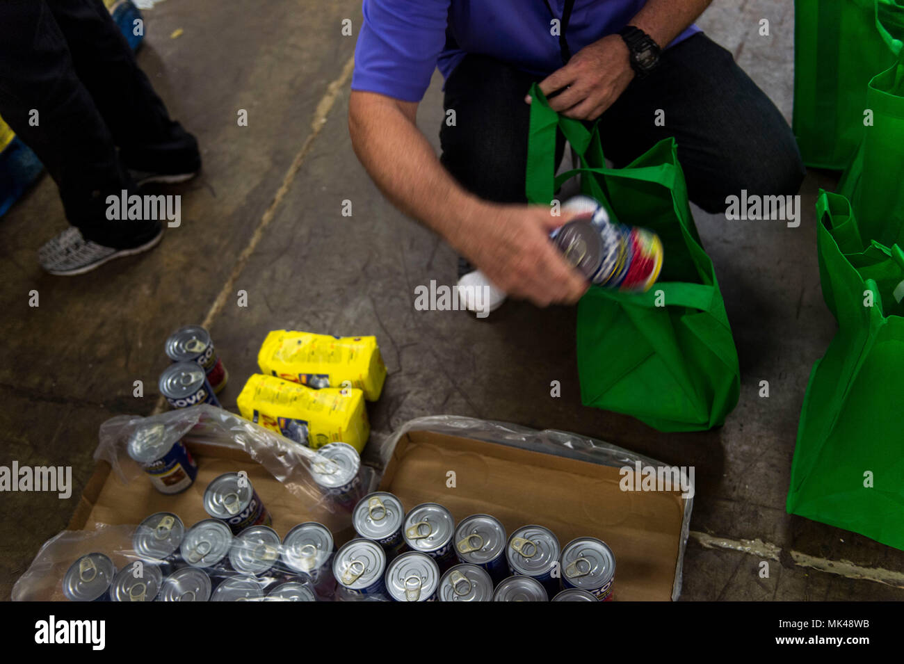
Which object is bigger overall: the yellow package seen at [306, 411] or the green reusable bag seen at [662, 322]? Reply in plain English.
Answer: The green reusable bag.
Of the two, the green reusable bag seen at [662, 322] and the man's sneaker seen at [83, 252], which is closest to the camera? Reply in plain English.
Answer: the green reusable bag
how far is it the yellow package seen at [306, 411] to the green reusable bag seen at [662, 322]
Give it in metres. Reply in plain English.
Answer: They're about 0.51m apart.
What's the minimum gripper opening that fits around the goya can seen at [311, 555]? Give it in metres. Reply in plain English.
Answer: Approximately 0.07m.
Give me the range from the camera to the yellow package seen at [306, 411]. Give it in metres. Reply in plain English.
Answer: It's about 1.33m away.
